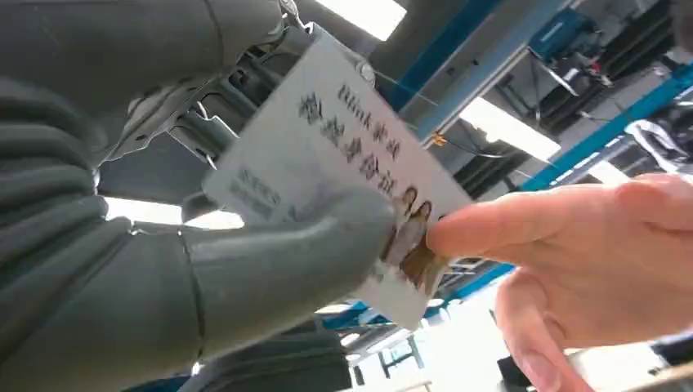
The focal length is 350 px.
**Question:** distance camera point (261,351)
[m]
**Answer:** approximately 0.493m

